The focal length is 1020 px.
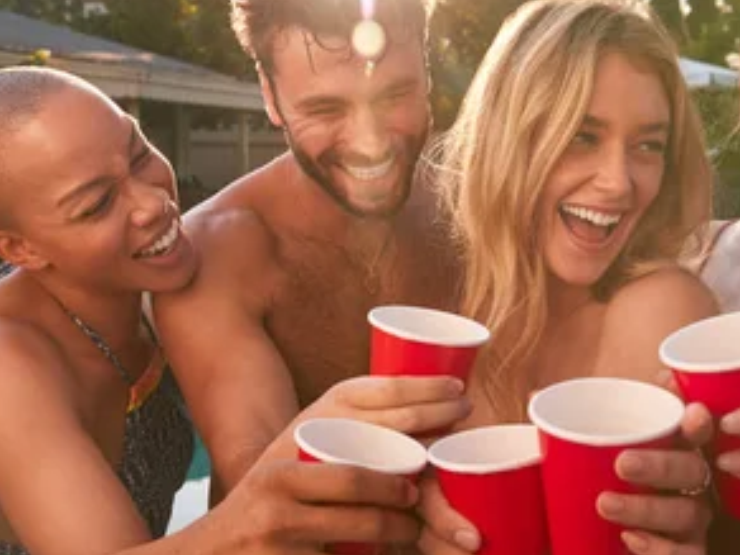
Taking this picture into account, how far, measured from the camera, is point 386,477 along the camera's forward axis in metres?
1.39

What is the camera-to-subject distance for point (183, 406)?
2542 mm

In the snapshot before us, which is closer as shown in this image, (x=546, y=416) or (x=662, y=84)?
(x=546, y=416)

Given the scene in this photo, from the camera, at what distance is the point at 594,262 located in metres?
2.12

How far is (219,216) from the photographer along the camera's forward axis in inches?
102

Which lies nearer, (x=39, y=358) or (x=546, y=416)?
(x=546, y=416)

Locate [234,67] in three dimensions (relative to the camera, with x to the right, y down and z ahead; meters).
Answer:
(-3.79, -5.85, 28.88)

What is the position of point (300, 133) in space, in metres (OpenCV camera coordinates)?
(-0.17, -0.35, 2.53)

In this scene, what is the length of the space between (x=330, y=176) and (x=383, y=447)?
116cm

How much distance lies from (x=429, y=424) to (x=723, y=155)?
13.1 ft

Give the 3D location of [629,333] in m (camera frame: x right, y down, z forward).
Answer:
(0.50, 0.11, 1.94)

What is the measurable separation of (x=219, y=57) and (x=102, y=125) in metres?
27.7

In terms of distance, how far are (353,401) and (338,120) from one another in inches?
44.9

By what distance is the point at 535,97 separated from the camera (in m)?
2.12

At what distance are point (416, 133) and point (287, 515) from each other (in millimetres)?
1389

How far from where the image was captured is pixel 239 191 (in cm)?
275

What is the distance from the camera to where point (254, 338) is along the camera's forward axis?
2264 mm

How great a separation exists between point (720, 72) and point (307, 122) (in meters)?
15.8

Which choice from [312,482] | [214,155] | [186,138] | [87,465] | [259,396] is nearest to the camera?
[312,482]

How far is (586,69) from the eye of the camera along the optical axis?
6.87 ft

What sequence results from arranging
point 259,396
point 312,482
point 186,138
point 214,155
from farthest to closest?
point 214,155, point 186,138, point 259,396, point 312,482

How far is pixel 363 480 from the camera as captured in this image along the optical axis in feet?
4.50
